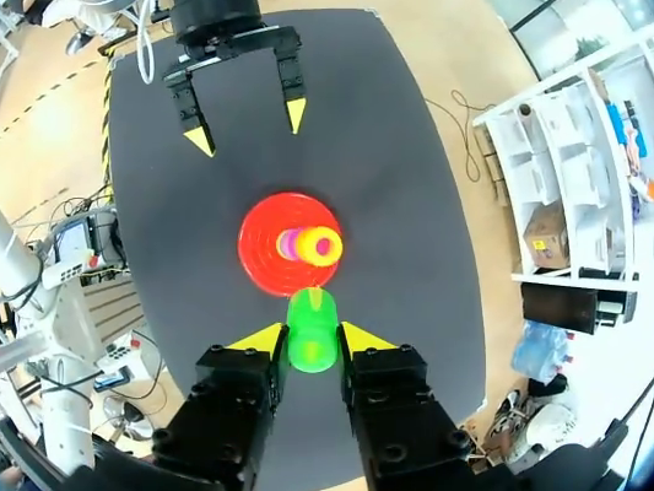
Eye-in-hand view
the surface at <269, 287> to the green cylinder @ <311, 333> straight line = 0.31 m.
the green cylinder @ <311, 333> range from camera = 0.11 m.
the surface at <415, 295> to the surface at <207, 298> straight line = 0.39 m.
